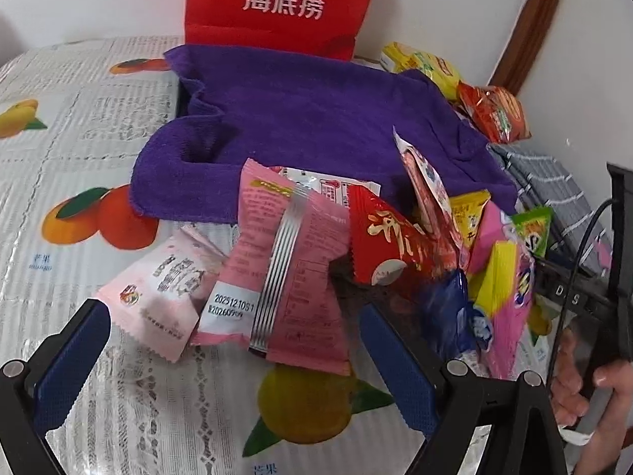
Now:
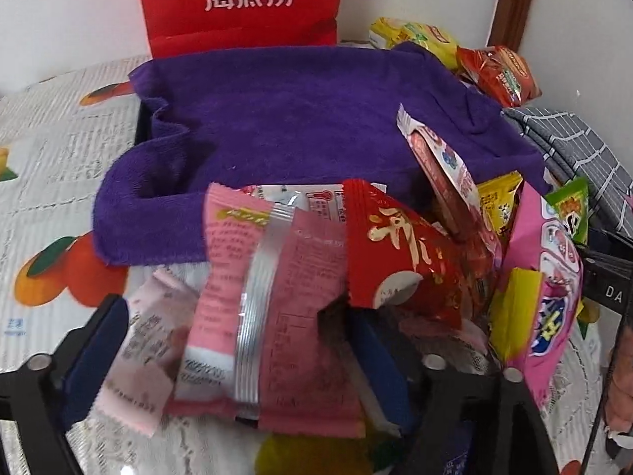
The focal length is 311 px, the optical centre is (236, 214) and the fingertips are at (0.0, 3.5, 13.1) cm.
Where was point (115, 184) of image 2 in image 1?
[161, 146]
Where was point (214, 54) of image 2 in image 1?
[243, 50]
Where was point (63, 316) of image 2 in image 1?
[94, 256]
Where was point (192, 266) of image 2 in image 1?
[215, 227]
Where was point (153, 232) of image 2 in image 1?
[189, 192]
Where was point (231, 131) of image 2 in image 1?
[254, 121]
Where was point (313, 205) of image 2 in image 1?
[324, 189]
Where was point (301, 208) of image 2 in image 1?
[315, 190]
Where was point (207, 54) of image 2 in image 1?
[237, 49]
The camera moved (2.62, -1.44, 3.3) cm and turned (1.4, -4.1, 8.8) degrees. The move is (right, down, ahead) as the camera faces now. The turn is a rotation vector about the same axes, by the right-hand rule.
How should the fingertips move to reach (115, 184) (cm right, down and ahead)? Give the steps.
In image 1: (161, 146)
Lens distortion: small
Without the rotation = (161, 146) rotated by (-1.4, 4.1, -8.8) degrees = (176, 165)
Disparity in x = 176 - 115 = 61 px
Pixels from centre = 176 - 236 = -60 px
Depth = (focal length * move right - pixels from centre * move ahead) / disparity = (311 * 2.62 - (-60) * 3.3) / 61 = (814.82 - (-198)) / 61 = 1012.82 / 61 = 16.6 cm
Right of the camera: about -6.8 cm
Down from the camera: about -1.7 cm
Offset = (right, down, depth) - fingertips = (-6.8, -1.7, 16.6) - (0.0, 3.5, 13.1) = (-6.8, -5.2, 3.5) cm
Between the fingers? no
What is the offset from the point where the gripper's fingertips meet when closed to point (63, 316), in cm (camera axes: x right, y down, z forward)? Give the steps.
In image 1: (94, 256)
Lens distortion: too large to triangulate
Depth by eye: about 14.5 cm
Right of the camera: about -9.5 cm
Down from the camera: about 5.6 cm
Offset = (right, down, depth) - fingertips = (-9.5, 5.6, 14.5) - (0.0, 3.5, 13.1) = (-9.5, 2.1, 1.4) cm
Between the fingers? no
